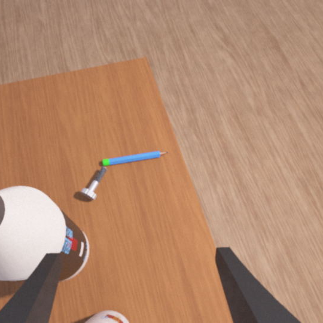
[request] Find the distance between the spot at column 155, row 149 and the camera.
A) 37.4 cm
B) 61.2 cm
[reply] A)
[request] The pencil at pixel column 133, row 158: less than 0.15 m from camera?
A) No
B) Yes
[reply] A)
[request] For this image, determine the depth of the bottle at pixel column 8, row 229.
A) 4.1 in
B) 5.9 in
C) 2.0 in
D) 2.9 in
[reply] B)
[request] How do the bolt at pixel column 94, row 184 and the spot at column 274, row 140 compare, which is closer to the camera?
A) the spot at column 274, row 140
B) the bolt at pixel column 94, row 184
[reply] B)
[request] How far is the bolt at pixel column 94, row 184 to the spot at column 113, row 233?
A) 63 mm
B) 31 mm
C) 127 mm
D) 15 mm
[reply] A)
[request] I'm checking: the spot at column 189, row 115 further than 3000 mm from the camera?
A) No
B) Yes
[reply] A)
